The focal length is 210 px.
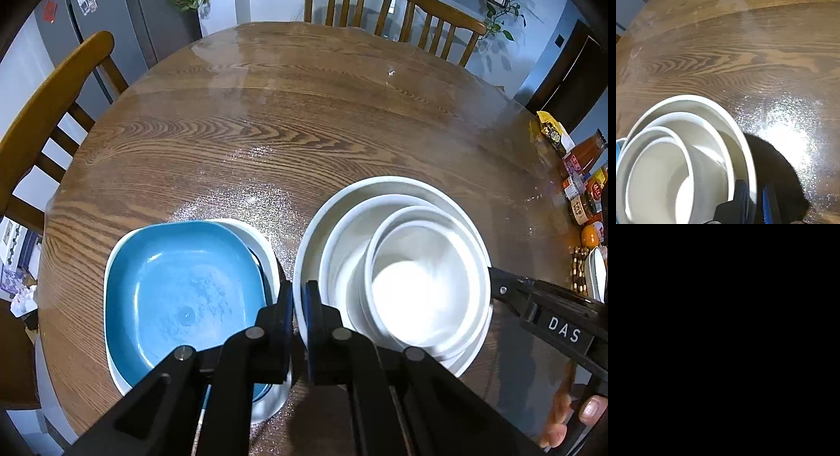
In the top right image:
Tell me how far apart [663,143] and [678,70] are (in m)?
0.153

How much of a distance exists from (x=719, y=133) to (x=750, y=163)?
0.028m

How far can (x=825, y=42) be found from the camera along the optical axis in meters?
0.175

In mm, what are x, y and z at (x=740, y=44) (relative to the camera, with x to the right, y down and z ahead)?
(13, -78, 230)

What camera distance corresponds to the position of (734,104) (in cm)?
20.0

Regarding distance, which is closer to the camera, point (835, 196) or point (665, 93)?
point (835, 196)

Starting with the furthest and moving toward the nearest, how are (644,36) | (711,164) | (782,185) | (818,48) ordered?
(644,36) > (818,48) > (782,185) > (711,164)

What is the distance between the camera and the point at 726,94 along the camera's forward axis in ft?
0.691

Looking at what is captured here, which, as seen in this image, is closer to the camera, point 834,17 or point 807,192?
point 807,192

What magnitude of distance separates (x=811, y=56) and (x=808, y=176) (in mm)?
108

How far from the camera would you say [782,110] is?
6.77 inches

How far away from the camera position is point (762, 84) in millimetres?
193

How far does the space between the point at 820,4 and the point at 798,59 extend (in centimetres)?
8.4

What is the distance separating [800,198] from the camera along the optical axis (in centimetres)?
13.6

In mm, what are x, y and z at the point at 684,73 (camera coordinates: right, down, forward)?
(-56, -49, 261)

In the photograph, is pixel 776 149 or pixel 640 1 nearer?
pixel 776 149

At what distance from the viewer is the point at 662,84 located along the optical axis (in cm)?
27.9

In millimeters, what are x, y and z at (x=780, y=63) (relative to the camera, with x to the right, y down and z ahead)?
(50, -47, 191)

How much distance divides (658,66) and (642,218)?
0.231m

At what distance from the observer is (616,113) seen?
0.330 meters

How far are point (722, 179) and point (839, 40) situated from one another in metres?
0.162

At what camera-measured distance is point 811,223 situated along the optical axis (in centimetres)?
12.4

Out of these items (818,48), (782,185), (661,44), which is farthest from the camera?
(661,44)
